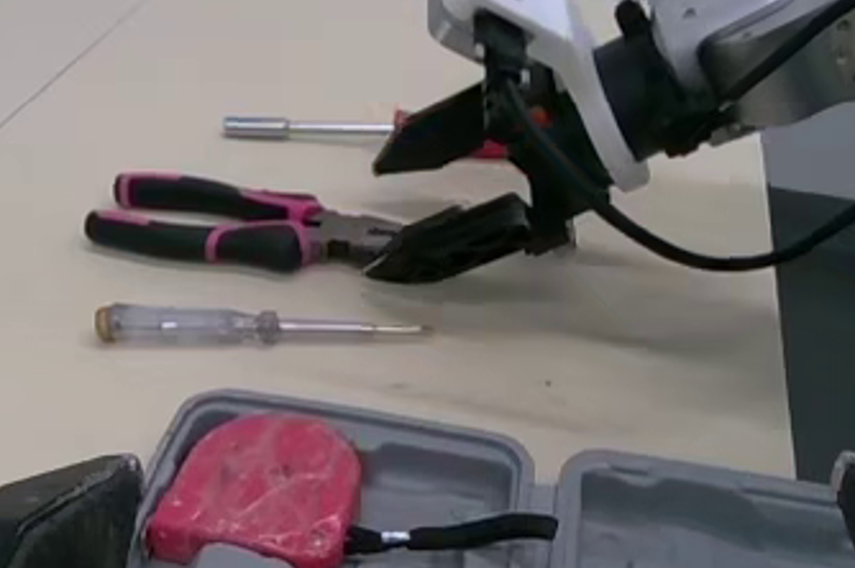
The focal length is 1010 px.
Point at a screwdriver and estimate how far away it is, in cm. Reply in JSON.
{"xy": [121, 323], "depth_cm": 39.0}
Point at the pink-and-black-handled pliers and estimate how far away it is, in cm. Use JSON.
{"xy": [285, 234], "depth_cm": 42.7}
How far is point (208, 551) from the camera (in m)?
0.295
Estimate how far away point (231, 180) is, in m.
0.488
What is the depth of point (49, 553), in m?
0.075
